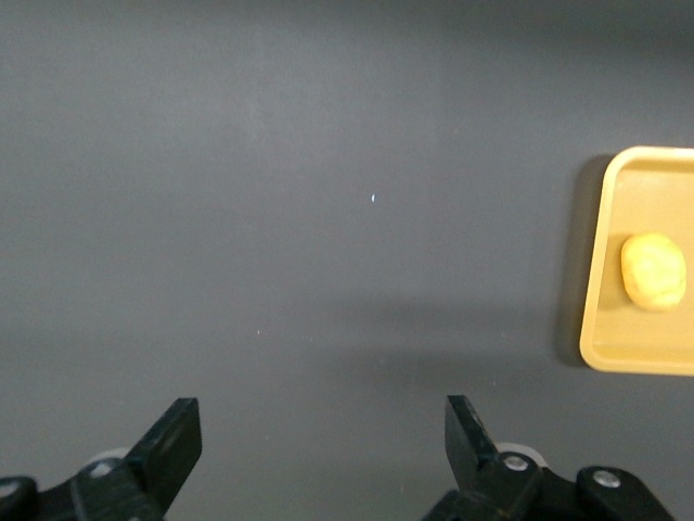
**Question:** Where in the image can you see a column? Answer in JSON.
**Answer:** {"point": null}

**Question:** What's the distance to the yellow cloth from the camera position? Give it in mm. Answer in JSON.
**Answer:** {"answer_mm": null}

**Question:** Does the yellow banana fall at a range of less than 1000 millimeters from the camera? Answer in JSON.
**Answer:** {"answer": null}

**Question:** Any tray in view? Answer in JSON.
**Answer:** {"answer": true}

